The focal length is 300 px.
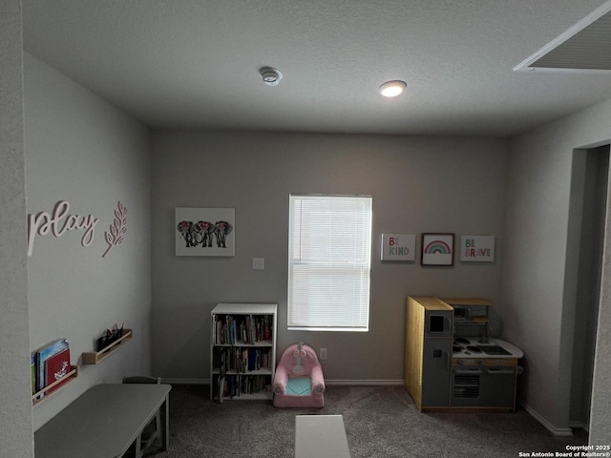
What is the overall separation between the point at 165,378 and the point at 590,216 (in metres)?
4.26

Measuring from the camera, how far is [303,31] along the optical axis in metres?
1.43

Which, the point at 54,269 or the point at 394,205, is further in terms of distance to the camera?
the point at 394,205

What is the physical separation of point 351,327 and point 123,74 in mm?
2968

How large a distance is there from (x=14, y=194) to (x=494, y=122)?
3233 millimetres

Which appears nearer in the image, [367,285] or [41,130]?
[41,130]

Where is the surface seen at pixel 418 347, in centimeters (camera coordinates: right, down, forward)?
(108, 113, 290)

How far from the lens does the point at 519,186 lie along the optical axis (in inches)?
120

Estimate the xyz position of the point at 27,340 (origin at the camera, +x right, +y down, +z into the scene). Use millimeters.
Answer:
(-661, 264, 724)

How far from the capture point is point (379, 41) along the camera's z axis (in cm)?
150

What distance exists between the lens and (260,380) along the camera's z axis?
3.04m

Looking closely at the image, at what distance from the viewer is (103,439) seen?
1.78 meters

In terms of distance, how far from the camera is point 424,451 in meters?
2.36

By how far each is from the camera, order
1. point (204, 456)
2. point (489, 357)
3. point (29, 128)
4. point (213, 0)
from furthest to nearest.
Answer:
point (489, 357), point (204, 456), point (29, 128), point (213, 0)

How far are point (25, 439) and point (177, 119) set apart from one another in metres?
2.64

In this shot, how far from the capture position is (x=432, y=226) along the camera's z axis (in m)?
3.24

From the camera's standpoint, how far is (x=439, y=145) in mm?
3207

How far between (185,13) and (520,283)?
345cm

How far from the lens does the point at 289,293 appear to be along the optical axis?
3.28 m

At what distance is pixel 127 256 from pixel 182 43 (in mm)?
1963

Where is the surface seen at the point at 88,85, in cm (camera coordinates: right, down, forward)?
(-151, -100, 212)

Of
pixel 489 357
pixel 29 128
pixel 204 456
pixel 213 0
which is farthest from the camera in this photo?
pixel 489 357

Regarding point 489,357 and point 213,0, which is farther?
point 489,357
